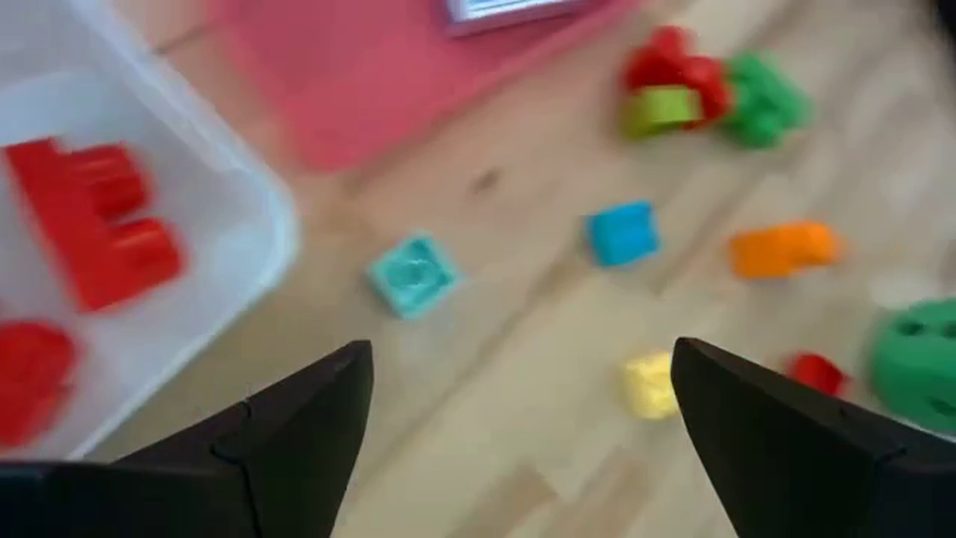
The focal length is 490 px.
Along its own axes, the gripper should go toward the white tray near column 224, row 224 by 0.130 m to the left and 0.001 m up.
Right now, the teal block is 0.131 m from the gripper tips.
In the gripper's forward direction, the gap from the tips to the white tray measures 0.120 m.
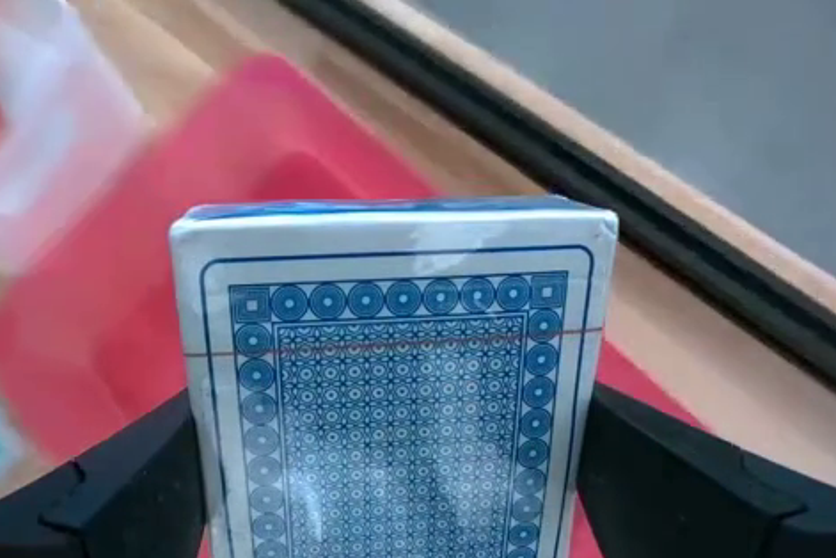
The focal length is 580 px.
Right now, the card deck is 0.018 m from the gripper tips.
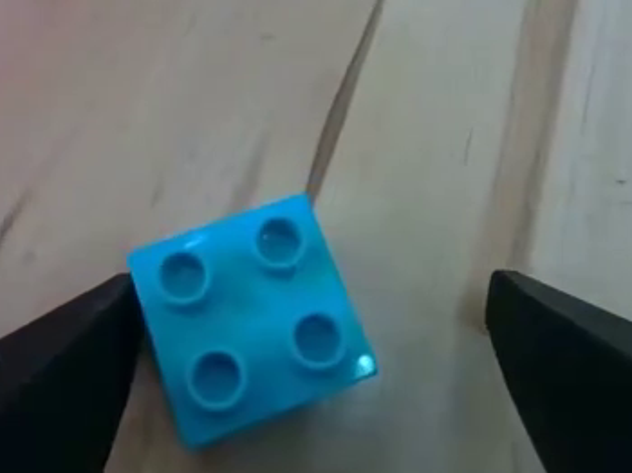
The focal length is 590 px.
Right now, the small blue block near column 251, row 320 is 0.024 m from the gripper tips.
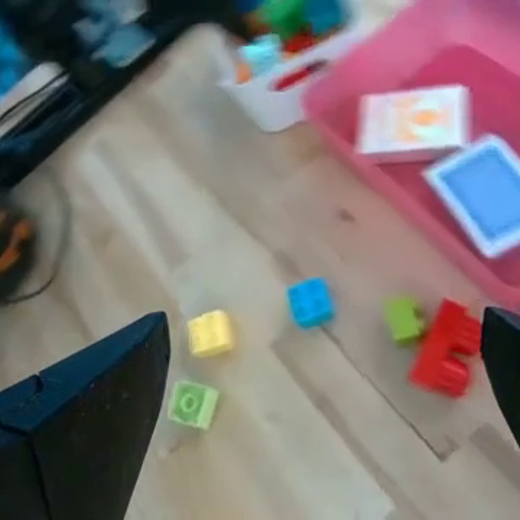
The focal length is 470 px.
Right now, the blue block near column 309, row 302 is 0.276 m from the gripper tips.
